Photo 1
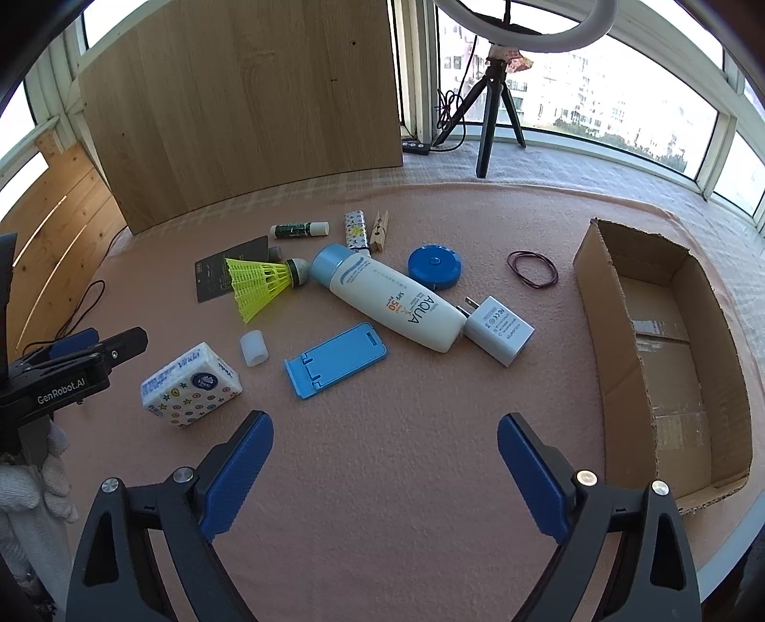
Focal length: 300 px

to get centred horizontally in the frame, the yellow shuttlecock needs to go right.
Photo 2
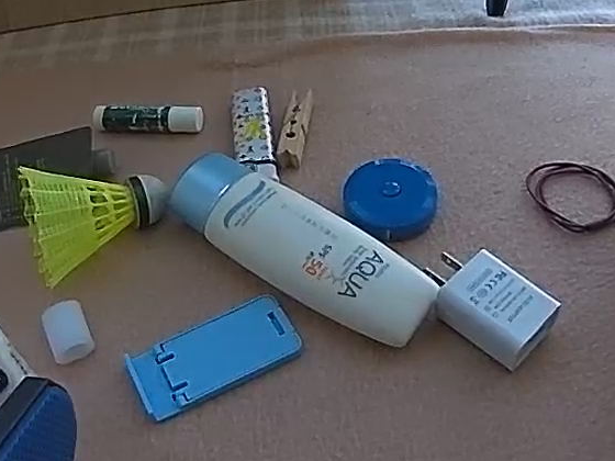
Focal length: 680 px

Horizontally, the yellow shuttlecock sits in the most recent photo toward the left.
